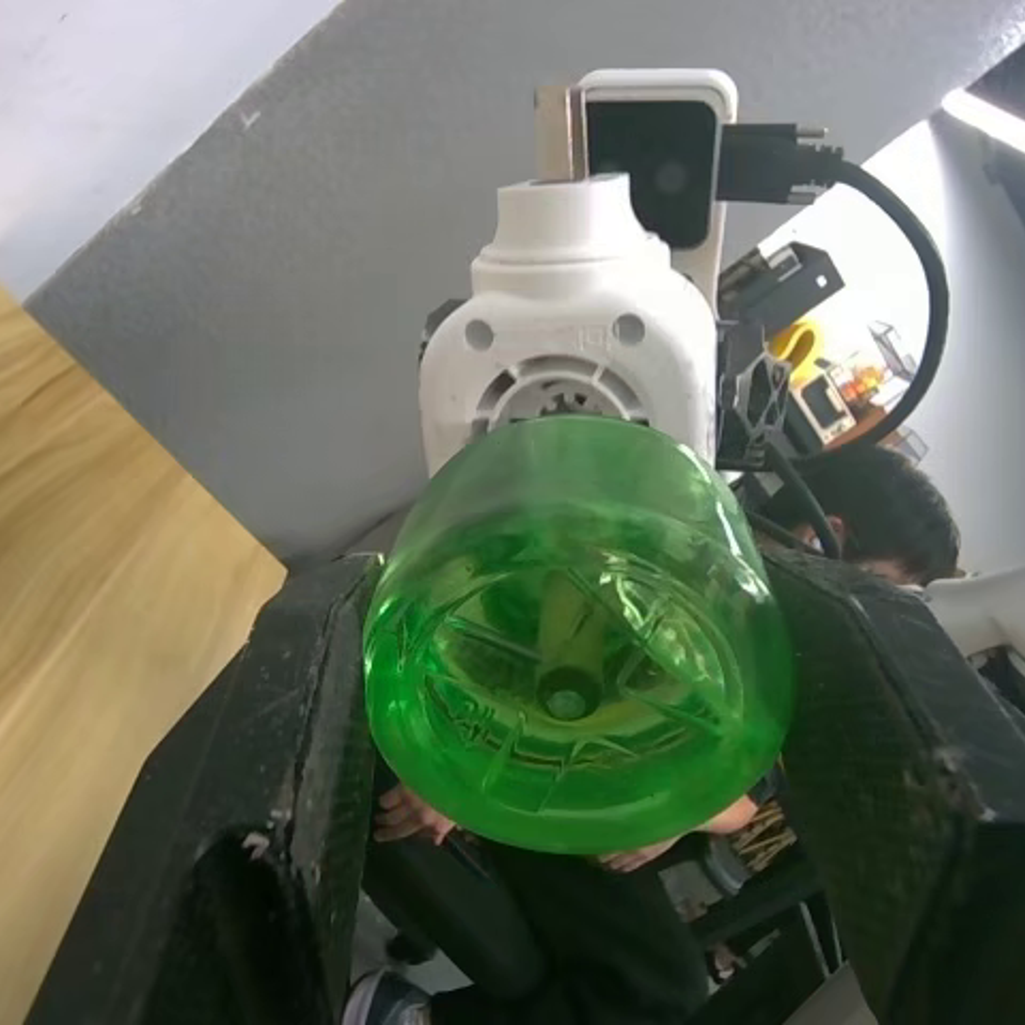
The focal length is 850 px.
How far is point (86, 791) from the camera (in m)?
0.359
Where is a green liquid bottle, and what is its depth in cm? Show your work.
Pixel: (581, 682)
Opposite edges: (366, 635), (784, 635)
Size in pixels = 784 - 366 = 418 px
Actual size ~ 4.1 cm
Depth = focal length * actual size / size in pixels = 850 * 4.1 / 418 = 8.3 cm
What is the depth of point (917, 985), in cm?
6.3
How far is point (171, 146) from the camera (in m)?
0.651
